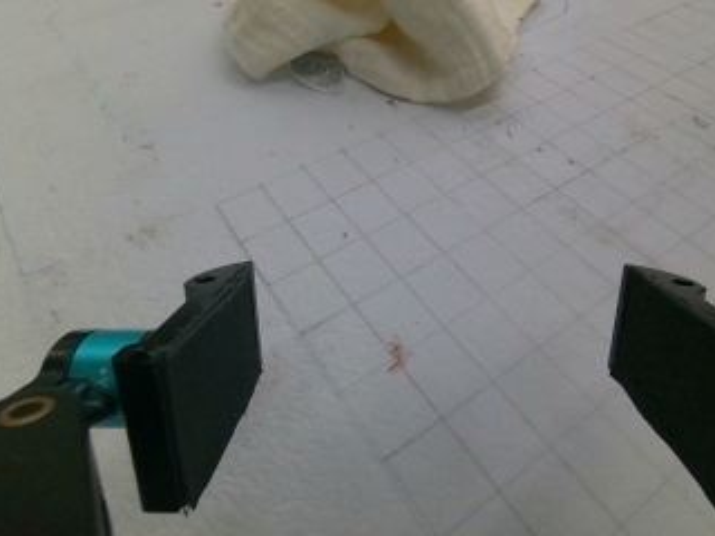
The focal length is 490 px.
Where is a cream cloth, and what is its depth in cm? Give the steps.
Pixel: (425, 50)
Edges: (229, 51), (512, 51)
Size in the image = 512 - 229 = 283 px
Physical size: about 13.9 cm
Depth = focal length * physical size / size in the image = 490 * 13.9 / 283 = 24.1 cm
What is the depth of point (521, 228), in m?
0.19
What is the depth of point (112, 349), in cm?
7.6
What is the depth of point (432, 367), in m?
0.15
